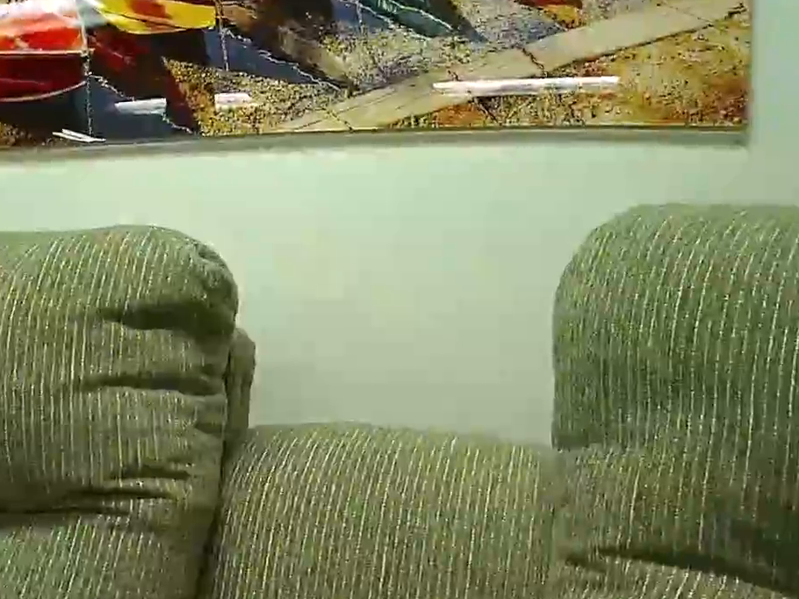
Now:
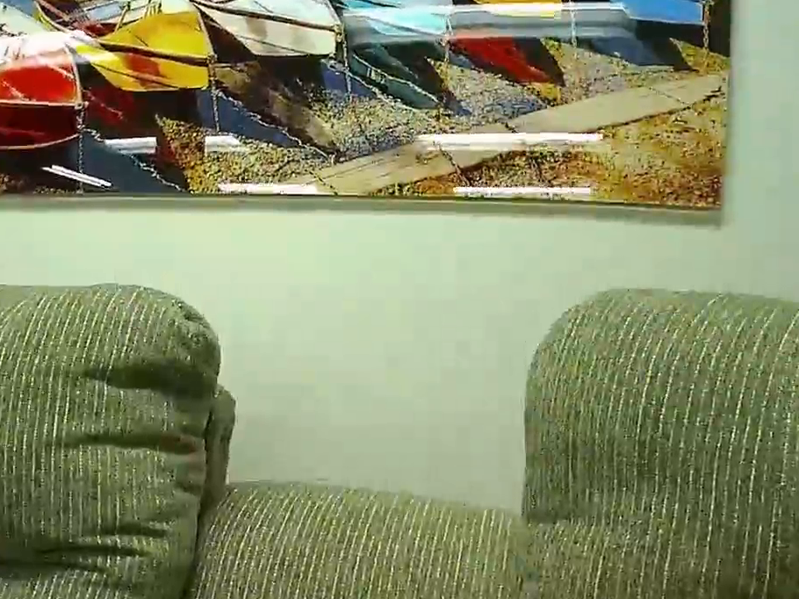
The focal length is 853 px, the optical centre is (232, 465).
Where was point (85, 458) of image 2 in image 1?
[104, 402]
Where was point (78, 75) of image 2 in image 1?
[83, 22]
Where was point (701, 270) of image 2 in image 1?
[729, 186]
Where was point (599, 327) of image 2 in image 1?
[627, 244]
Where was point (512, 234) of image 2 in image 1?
[534, 161]
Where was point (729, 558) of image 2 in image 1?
[769, 473]
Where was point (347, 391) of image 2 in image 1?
[368, 331]
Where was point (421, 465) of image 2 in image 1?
[447, 403]
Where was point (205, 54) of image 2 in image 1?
out of view
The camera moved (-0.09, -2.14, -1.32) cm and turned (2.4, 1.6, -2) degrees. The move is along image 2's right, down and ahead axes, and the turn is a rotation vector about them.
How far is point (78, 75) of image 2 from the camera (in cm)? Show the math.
Match in image 1: (83, 22)
Lens distortion: too large to triangulate
Estimated depth ~ 110.5 cm
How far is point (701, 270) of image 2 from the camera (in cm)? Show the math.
Match in image 1: (729, 186)
Lens distortion: too large to triangulate
Estimated depth ~ 87.4 cm
